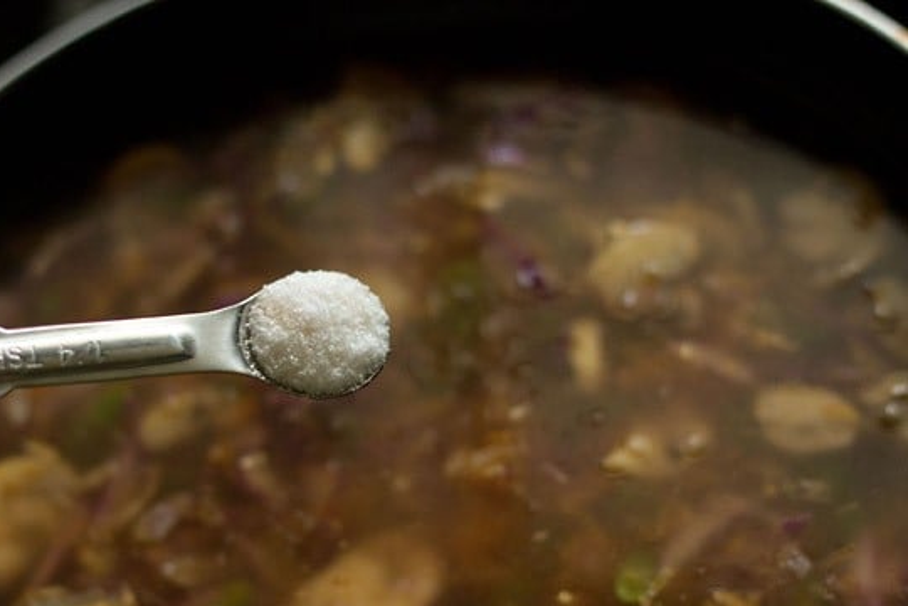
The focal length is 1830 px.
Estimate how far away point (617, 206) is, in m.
0.288
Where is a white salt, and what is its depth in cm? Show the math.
Location: (318, 332)
Edge pixels: (246, 324), (389, 340)
Size in pixels = sqrt((389 - 246)^2 + (340 - 324)^2) = 144 px
True size: about 1.9 cm
Depth = focal length * true size / size in pixels = 1830 * 1.9 / 144 = 24.1 cm
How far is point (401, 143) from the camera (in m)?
0.300
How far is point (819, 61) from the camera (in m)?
0.287
